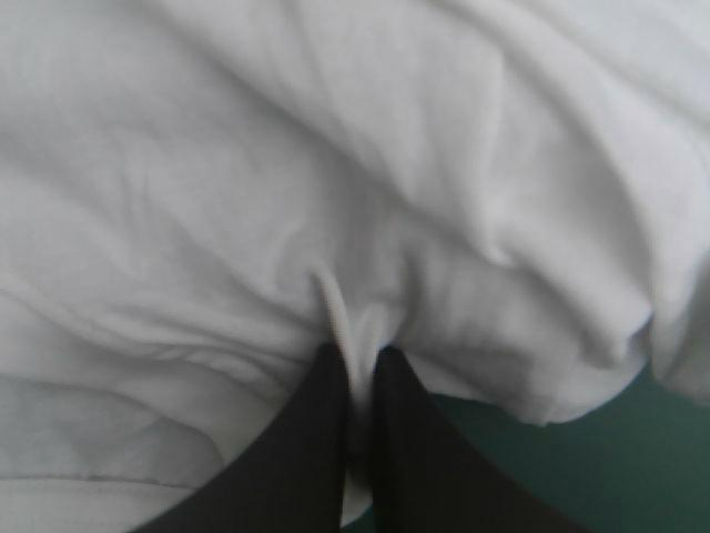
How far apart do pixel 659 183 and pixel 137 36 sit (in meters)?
0.09

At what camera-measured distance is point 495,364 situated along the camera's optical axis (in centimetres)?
11.3

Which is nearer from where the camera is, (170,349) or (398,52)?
(398,52)

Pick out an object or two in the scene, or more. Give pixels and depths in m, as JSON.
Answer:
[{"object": "T-shirt", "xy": [332, 166], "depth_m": 0.104}]

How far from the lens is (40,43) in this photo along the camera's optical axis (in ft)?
0.31

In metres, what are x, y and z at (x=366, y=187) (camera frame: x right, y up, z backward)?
(0.002, 0.010, -0.103)

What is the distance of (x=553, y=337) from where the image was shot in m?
0.11

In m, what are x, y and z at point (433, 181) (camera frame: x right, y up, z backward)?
(0.014, 0.010, -0.096)

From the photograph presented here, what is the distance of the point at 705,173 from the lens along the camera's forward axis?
9.8cm

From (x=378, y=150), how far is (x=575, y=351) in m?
0.06

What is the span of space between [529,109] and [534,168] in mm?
11

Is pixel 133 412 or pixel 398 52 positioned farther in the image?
pixel 133 412

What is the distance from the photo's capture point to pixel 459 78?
92 millimetres

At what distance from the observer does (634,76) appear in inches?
3.70

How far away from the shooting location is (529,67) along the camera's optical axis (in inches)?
3.60

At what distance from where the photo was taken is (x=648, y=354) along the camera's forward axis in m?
0.12

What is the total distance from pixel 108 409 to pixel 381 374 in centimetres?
6.5
